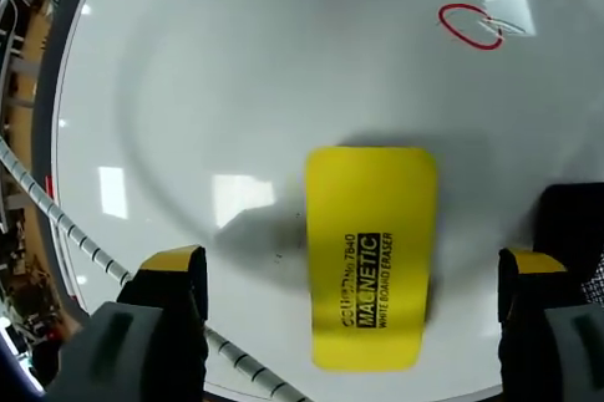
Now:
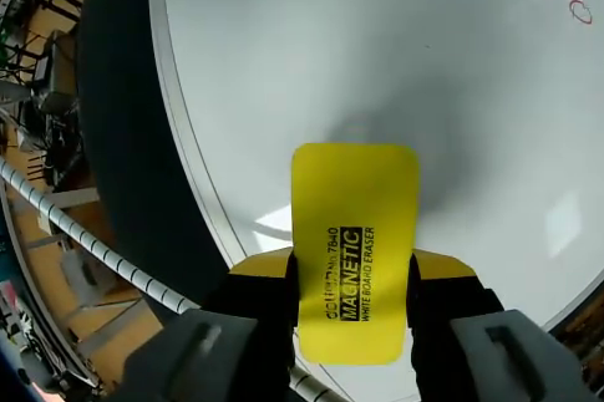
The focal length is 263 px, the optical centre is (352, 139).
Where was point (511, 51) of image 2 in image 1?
[238, 44]
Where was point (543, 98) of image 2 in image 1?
[252, 119]
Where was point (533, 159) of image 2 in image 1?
[202, 187]
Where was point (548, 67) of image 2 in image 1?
[291, 80]
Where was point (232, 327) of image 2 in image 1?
on the gripper
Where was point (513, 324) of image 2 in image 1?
on the gripper
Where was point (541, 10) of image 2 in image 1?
out of view
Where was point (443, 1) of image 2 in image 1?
out of view
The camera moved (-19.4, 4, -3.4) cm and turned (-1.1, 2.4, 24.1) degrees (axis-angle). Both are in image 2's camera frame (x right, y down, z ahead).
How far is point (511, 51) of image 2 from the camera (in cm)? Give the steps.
Same point in image 1: (238, 44)
Lens distortion: too large to triangulate
Estimated depth ≈ 15.5 cm
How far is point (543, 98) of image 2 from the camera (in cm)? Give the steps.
Same point in image 1: (252, 119)
Lens distortion: too large to triangulate
Estimated depth ≈ 15.4 cm
